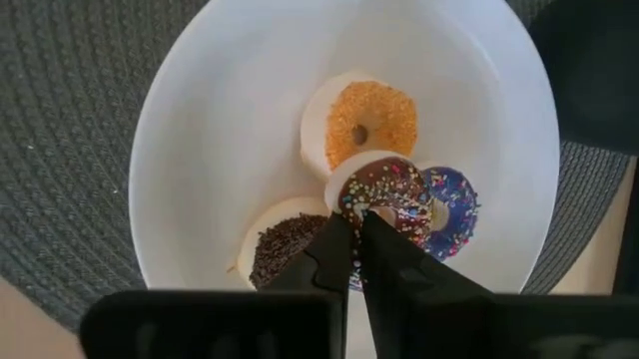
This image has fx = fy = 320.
How far off is the orange-topped donut at <369, 124> from whoever took this picture?
(A) 6.3 cm (B) 12.8 cm (C) 25.7 cm
(B)
ok so the dark chocolate donut at <282, 244> and the blue donut at <451, 211>, which one is further away from the camera in this shot
(A) the blue donut (B) the dark chocolate donut
(A)
What's the distance between the blue donut at <451, 211> and the dark chocolate donut at <282, 244>?
(A) 23.6 cm (B) 8.0 cm (C) 40.5 cm (D) 13.7 cm
(B)
What distance is the spot at <242, 221> from the camera at?
(A) 24.4 cm (B) 43.7 cm (C) 13.6 cm
(C)
How much distance separates the camera from the spot at <238, 247>?
(A) 13.5 cm (B) 6.9 cm (C) 26.6 cm (D) 3.5 cm
(A)
What's the straight distance from the spot at <238, 247> over to the orange-topped donut at <369, 124>?
(A) 7.4 cm (B) 35.3 cm (C) 16.2 cm (D) 3.4 cm
(A)
